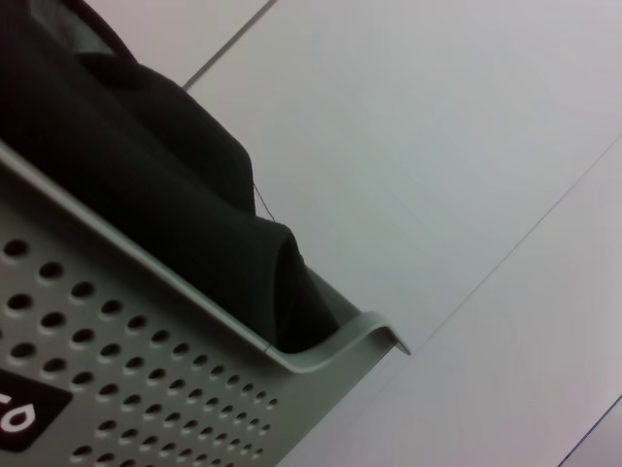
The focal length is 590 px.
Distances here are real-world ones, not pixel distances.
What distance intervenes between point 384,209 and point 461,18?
0.578 ft

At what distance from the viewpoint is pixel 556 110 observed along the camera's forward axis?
0.601 m

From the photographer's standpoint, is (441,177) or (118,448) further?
(441,177)

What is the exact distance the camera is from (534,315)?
0.704 m

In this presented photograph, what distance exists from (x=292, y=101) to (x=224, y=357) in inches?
12.20

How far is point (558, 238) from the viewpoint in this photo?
675mm

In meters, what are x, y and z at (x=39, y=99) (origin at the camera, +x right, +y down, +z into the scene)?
(-0.057, -0.029, 0.127)

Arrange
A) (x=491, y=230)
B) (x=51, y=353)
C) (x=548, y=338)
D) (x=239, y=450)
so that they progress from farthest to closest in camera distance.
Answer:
(x=548, y=338) > (x=491, y=230) > (x=239, y=450) > (x=51, y=353)

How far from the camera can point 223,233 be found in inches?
6.46

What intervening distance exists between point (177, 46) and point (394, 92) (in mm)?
191

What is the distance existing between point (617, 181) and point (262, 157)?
44.6 cm

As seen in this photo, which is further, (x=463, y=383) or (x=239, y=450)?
(x=463, y=383)

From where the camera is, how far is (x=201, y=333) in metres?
0.181

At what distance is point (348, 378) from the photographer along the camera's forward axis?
262mm

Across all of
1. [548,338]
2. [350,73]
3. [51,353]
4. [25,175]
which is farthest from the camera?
[548,338]

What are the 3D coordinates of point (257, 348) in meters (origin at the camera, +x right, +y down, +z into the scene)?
(-0.016, 0.038, 0.199)

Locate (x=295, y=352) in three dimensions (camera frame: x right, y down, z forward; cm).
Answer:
(-0.4, 4.6, 23.3)

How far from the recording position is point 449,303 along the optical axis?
63.3 cm

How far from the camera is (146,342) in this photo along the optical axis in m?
0.170

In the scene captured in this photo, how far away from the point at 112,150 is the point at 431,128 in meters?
0.439

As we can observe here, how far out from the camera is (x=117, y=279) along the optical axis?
15.2 centimetres

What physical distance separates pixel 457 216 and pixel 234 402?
0.429 meters

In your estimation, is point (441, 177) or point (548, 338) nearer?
point (441, 177)
